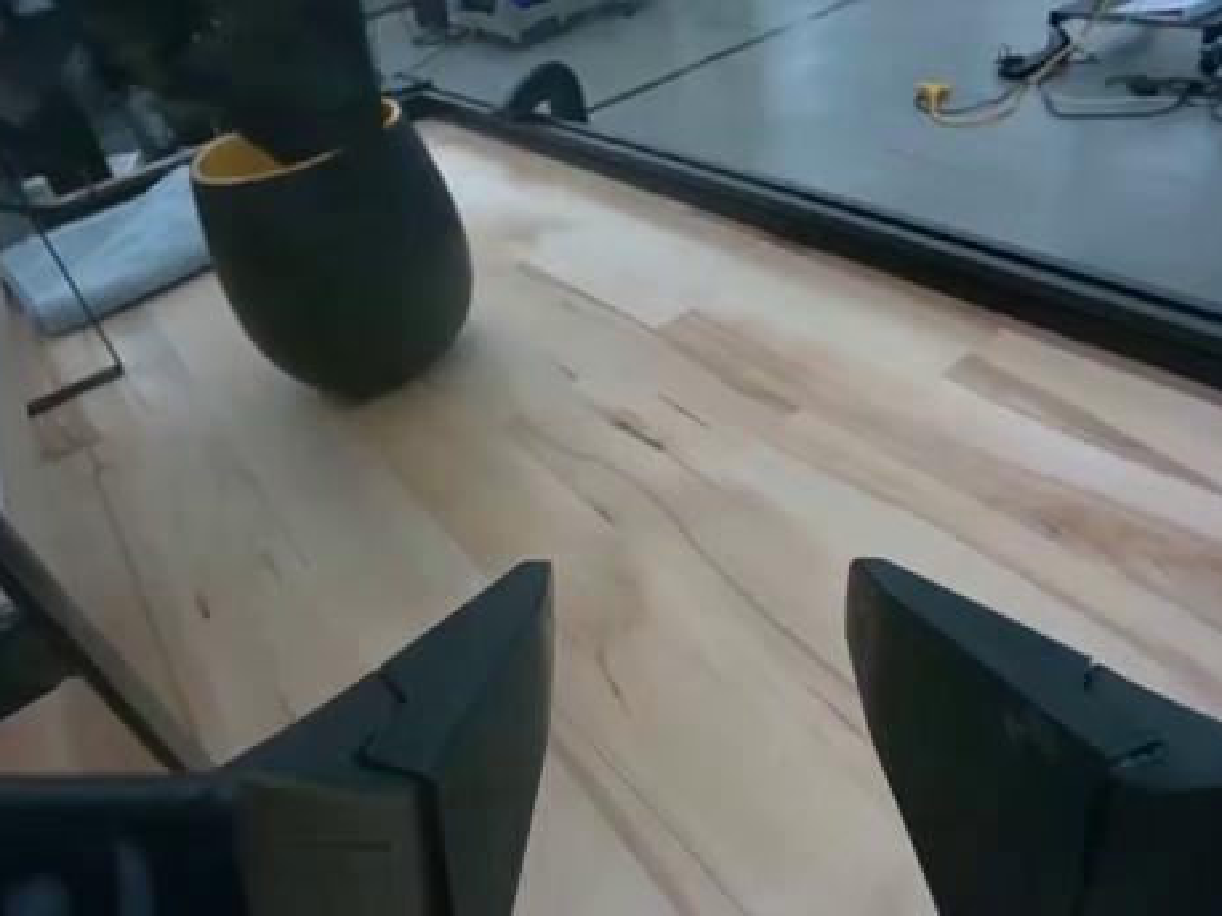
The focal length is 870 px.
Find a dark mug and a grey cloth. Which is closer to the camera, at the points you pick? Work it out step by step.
Dark mug: at (334, 227), depth ≈ 33.1 cm
Grey cloth: at (131, 248), depth ≈ 55.1 cm
Depths: 33.1 < 55.1
Closer to the camera: dark mug
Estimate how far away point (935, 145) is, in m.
2.66
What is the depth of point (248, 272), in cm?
34.1
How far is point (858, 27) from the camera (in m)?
3.77
